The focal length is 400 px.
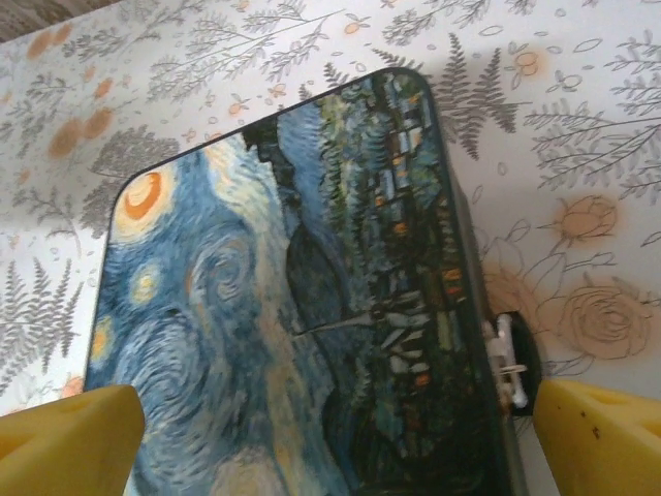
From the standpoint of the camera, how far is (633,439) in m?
0.07

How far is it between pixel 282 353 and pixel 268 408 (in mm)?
14

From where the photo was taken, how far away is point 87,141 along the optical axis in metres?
0.33

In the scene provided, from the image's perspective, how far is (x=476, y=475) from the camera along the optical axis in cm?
7.8

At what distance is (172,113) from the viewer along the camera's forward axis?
0.29 meters

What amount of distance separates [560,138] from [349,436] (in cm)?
15.0

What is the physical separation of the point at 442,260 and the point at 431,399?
3.1 centimetres

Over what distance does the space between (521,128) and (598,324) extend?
89mm

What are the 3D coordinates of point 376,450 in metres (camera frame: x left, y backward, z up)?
(-0.009, -0.087, -0.044)

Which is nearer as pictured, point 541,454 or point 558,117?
point 541,454

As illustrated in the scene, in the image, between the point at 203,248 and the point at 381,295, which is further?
the point at 203,248

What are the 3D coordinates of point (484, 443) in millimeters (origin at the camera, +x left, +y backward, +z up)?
(-30, -79, -39)

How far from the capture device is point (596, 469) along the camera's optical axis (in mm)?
74

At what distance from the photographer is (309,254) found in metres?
0.11

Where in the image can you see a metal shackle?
[513,362]

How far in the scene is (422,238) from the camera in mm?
97

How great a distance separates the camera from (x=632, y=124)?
6.27 inches

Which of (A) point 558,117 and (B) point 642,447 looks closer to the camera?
(B) point 642,447
